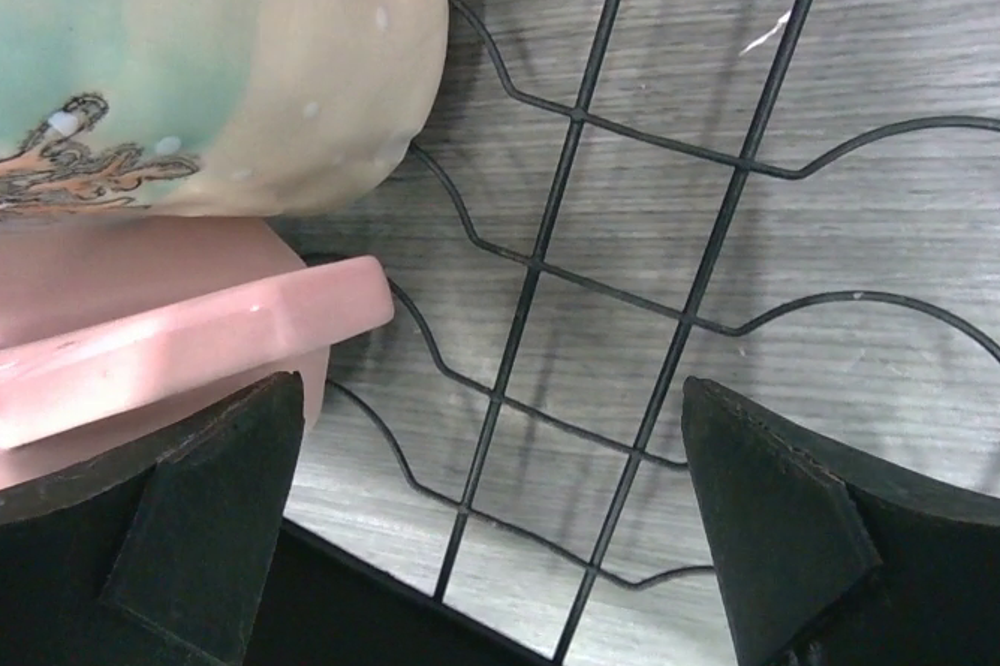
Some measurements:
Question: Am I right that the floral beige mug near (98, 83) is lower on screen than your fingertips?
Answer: no

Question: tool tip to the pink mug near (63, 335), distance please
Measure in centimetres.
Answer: 8.4 centimetres

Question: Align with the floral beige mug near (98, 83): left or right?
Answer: left

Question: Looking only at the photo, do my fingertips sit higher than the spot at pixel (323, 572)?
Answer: yes

